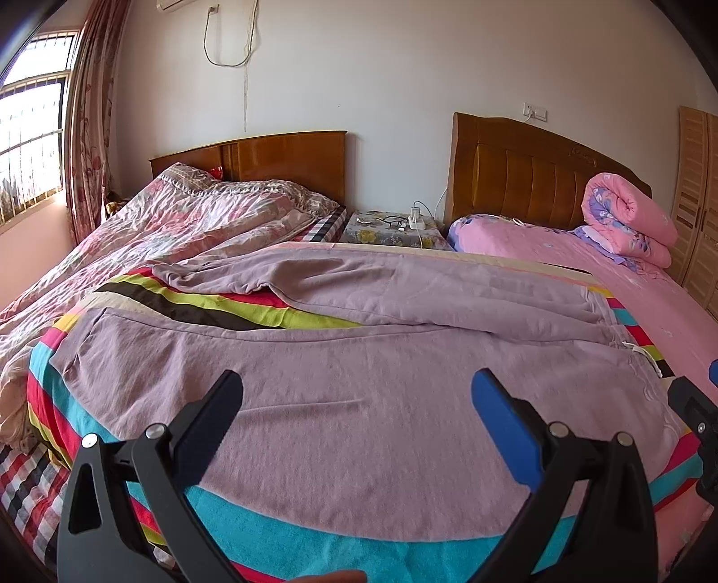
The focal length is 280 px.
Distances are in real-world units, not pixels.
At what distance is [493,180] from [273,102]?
1.37 metres

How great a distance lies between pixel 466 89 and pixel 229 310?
166.9cm

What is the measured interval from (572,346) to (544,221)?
4.626 feet

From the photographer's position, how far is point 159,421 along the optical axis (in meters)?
0.20

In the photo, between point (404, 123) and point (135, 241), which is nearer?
point (135, 241)

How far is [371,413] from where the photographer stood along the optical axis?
0.25 m

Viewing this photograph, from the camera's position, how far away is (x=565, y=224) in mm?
1319

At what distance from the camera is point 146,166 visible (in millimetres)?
1538

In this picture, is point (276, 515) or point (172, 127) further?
point (172, 127)

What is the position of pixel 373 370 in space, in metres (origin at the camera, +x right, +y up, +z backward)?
(0.017, -0.082, -0.292)

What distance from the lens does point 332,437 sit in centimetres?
22.2

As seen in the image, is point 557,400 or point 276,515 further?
point 557,400

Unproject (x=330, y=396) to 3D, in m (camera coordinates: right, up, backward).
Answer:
(-0.026, -0.101, -0.262)

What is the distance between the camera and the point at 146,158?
1.50 metres

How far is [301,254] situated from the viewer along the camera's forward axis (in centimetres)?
56.0

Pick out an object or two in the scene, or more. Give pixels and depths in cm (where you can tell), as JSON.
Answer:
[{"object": "white drawstring", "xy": [655, 365]}, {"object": "floral quilt", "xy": [180, 224], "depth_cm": 122.1}, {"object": "striped blanket", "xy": [216, 314], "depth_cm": 37.0}]

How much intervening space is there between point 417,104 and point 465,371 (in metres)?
1.55

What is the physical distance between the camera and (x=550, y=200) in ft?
4.20
